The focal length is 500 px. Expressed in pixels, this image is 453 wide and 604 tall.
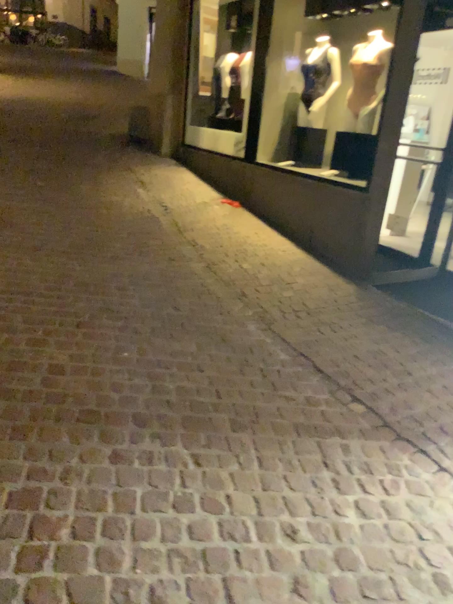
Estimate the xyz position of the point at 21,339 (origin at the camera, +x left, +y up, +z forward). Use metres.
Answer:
(1.00, -0.22, 2.43)

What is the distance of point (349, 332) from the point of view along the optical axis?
3.20m

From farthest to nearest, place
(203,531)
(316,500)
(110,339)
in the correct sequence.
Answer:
1. (110,339)
2. (316,500)
3. (203,531)

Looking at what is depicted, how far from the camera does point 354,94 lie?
14.9ft

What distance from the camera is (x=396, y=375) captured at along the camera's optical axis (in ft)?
9.27

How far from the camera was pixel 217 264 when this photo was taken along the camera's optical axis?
3.94 meters

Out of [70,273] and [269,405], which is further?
[70,273]

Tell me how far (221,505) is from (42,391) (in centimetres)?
90

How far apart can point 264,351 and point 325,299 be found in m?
0.96

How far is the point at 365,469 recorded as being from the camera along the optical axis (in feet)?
6.84

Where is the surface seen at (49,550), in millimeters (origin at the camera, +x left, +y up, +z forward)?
(514, -742, 1446)

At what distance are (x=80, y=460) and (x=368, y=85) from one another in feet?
13.1

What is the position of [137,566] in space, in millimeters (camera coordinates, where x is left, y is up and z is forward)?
(260, -794, 1453)

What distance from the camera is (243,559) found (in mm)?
1558

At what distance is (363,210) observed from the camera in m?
4.02

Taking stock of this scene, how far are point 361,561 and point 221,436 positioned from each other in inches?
27.8

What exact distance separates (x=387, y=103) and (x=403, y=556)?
3.12 metres

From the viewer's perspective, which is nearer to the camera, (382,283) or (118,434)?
(118,434)

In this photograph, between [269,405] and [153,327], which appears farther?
[153,327]

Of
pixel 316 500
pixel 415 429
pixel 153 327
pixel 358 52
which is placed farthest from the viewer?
pixel 358 52

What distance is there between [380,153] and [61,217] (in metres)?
2.65

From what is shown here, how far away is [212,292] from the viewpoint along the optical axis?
11.3ft

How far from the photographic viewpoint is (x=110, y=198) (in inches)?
195
